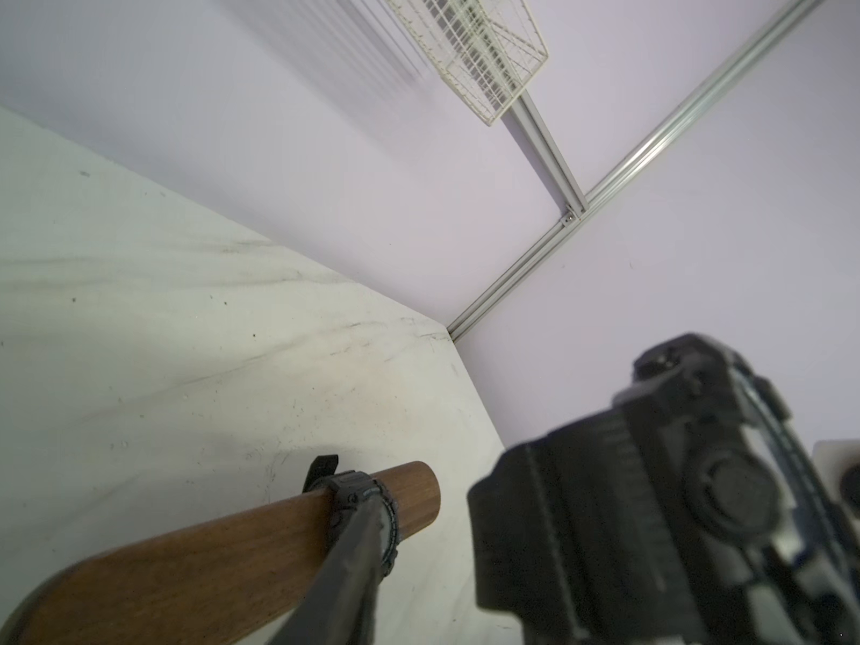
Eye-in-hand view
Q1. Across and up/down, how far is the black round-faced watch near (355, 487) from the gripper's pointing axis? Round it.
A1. Move the gripper 0.06 metres left and 0.11 metres down.

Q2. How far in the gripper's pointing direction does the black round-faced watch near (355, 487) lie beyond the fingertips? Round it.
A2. Approximately 0.10 metres.

